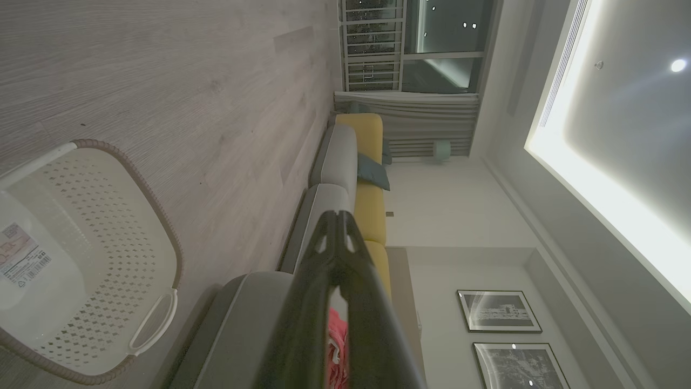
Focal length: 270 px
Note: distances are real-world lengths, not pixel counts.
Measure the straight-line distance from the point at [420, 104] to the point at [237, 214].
377.5 cm.
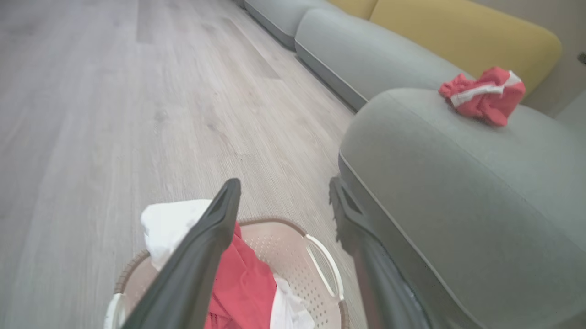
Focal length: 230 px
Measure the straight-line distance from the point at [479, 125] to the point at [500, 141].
5.4 cm.
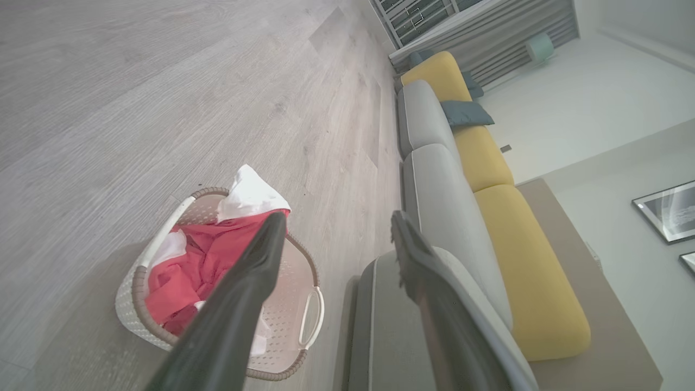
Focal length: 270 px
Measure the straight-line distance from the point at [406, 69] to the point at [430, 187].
269.6 cm.
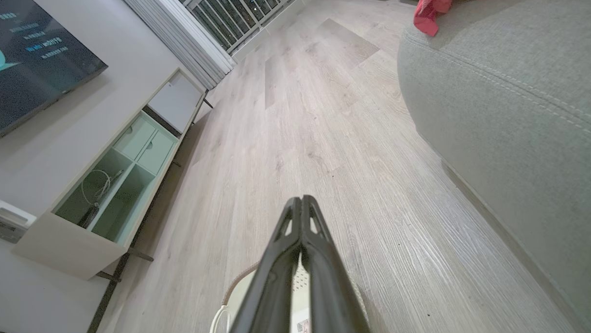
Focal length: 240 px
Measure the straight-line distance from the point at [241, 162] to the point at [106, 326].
106.7 cm.
